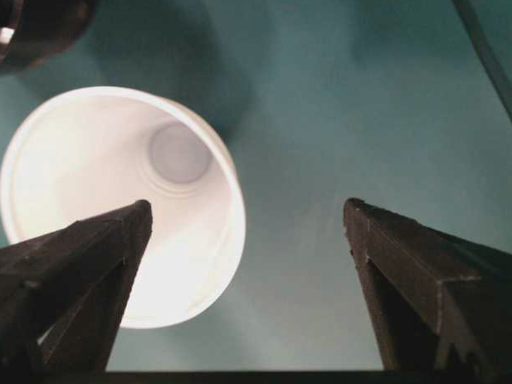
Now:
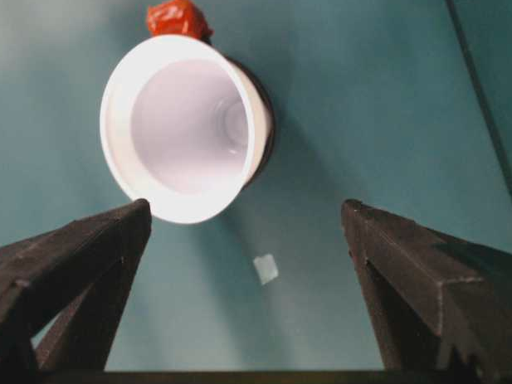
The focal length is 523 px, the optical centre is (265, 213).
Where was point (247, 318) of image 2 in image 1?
hidden
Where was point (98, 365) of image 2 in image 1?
on the gripper
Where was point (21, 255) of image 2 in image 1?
on the gripper
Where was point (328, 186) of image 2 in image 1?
[190, 36]
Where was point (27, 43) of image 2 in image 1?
out of view
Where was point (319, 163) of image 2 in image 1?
[169, 5]
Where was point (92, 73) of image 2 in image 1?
out of view
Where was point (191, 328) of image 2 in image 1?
hidden
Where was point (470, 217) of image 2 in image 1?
[407, 37]
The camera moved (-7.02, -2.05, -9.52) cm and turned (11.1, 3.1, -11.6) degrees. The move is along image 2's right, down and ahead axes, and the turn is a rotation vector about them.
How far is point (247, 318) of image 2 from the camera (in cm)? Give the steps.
In image 1: hidden, so can't triangulate
Depth ≈ 33.6 cm
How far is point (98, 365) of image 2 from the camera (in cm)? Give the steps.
In image 1: it moves with the camera, so can't triangulate
Depth ≈ 10.1 cm
